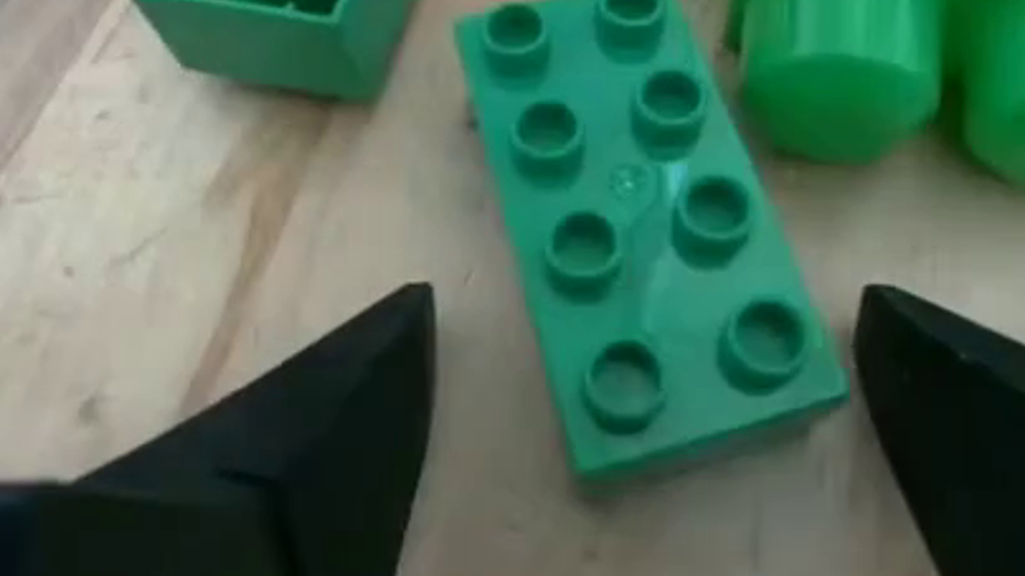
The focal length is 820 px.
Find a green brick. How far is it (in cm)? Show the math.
Position in the image: (648, 222)
Edges: (516, 253), (758, 187)
Span in pixels = sqrt((758 - 516)^2 + (253 - 187)^2) = 251 px
Real span ≈ 3.1 cm
Distance = focal length * real span / span in pixels = 820 * 3.1 / 251 = 10.1 cm
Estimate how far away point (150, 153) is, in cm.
12.8
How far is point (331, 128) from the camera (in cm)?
13.0
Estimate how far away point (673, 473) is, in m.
0.103
